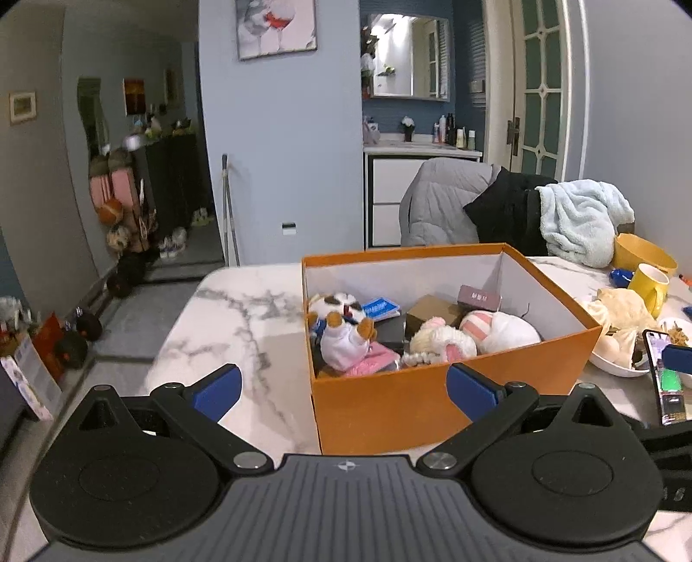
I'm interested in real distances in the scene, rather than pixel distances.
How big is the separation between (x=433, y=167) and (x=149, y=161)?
245.4 centimetres

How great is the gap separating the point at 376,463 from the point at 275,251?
6.746ft

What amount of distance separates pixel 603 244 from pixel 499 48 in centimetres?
162.3

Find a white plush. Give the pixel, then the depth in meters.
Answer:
(441, 342), 0.313 meters

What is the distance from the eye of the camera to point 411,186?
109.3cm

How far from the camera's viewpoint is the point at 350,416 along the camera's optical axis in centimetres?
24.6

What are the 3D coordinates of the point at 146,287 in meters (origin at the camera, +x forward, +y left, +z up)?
(2.049, 1.469, 0.024)

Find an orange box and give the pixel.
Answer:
(389,407)

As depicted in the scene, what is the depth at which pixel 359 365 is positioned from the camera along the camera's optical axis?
0.313m

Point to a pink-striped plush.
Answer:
(497, 331)

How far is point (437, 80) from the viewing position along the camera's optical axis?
2053 mm

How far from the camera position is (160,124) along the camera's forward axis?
271.4cm

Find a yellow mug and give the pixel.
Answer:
[648, 288]

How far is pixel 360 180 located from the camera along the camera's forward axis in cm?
185.0

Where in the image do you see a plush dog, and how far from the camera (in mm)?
[341,329], 297 mm

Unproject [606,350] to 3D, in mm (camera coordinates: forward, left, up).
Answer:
(321, -340, -78)

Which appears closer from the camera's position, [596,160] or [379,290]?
[379,290]

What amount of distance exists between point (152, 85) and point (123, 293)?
91.81 inches

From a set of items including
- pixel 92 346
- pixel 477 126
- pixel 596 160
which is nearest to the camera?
pixel 596 160

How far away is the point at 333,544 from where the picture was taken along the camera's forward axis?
0.039 m

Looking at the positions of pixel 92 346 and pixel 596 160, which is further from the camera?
pixel 92 346

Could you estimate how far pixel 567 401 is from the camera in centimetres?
7.4

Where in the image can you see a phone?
(664, 381)
